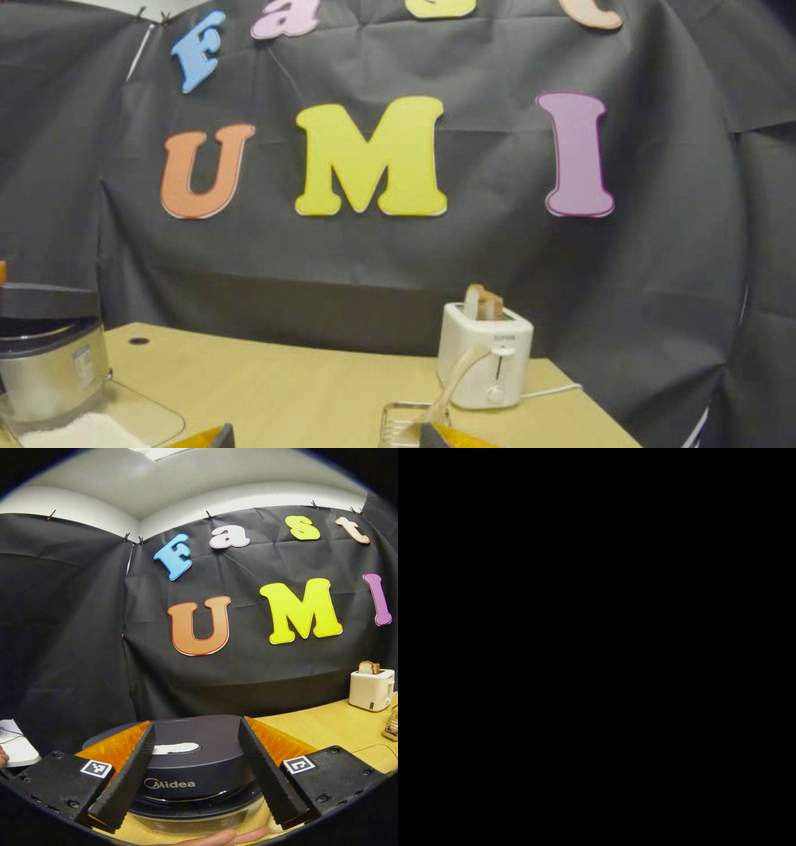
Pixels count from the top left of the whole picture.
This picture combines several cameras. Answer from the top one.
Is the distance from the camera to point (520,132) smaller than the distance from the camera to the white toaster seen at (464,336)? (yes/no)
No
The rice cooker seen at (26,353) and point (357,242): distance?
67.6 centimeters
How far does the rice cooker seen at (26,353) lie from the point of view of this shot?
25.7 centimeters
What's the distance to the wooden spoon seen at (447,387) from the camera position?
36.7 centimeters
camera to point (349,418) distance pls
48.0 centimeters
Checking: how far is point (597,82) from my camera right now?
73.5 centimeters
